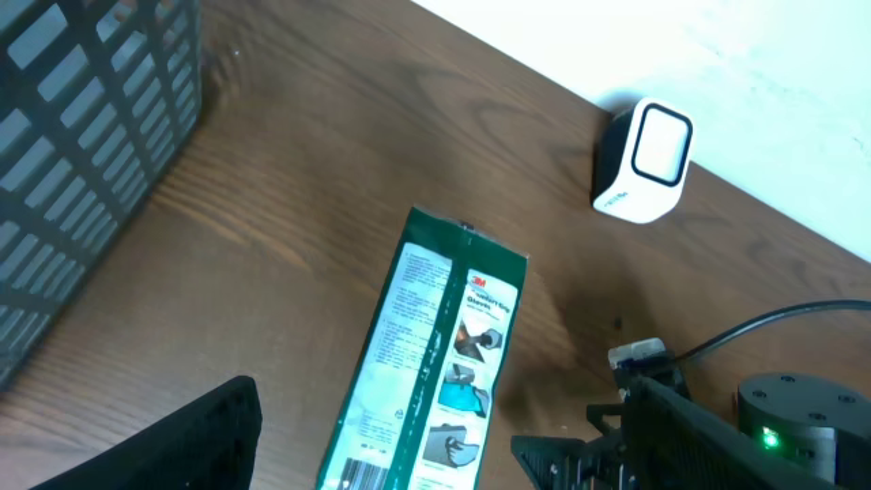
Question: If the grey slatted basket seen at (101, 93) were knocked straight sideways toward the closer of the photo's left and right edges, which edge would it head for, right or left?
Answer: left

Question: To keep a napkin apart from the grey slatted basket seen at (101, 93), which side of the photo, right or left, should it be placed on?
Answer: right

